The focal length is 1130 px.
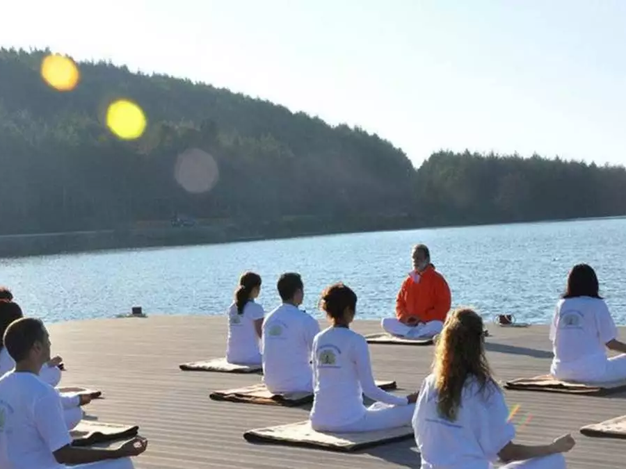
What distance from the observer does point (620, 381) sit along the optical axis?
8.56 m

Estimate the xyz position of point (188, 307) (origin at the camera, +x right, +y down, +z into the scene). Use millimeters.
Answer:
(-3705, 2168, 33556)

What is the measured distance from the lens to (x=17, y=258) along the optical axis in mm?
71961

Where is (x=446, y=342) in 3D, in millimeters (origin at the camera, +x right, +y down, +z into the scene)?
(529, 428, 4477)

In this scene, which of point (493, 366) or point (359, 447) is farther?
point (493, 366)

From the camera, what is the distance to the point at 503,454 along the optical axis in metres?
4.63

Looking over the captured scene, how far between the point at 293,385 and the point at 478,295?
24.3 metres

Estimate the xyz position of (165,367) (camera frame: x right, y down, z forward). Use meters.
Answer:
(-1.48, 1.34, 11.40)

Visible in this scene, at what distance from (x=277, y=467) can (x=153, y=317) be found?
38.8 ft

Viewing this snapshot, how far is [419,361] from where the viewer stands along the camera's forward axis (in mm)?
10901

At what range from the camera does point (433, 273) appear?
39.7 feet

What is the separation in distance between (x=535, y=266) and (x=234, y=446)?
40230 mm

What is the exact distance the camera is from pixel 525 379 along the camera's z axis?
893 cm

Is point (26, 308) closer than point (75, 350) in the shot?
No

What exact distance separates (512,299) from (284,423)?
76.6ft

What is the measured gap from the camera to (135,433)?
7471 mm

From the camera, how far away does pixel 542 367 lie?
33.1 ft

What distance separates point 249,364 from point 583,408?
12.6 ft

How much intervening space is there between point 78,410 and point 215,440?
97 centimetres

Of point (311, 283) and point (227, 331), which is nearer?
point (227, 331)

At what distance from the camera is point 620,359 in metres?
8.69

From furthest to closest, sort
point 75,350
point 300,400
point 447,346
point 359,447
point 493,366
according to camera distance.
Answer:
point 75,350 > point 493,366 > point 300,400 > point 359,447 > point 447,346

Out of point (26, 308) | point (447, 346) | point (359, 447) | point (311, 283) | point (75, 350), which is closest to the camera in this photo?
point (447, 346)
